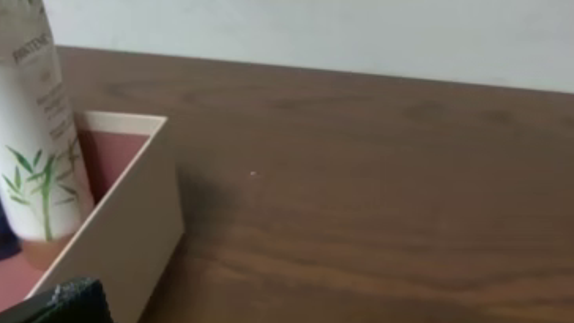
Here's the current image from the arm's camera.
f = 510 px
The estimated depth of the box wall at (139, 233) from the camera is 305 mm.
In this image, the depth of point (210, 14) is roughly 620 mm.
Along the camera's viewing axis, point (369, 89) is 575 mm out.
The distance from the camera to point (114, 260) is 277 mm.
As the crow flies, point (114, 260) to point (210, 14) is 411 mm.
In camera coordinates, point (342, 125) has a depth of 508 mm.
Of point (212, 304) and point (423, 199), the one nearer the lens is point (212, 304).
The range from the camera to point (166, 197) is 341 mm.
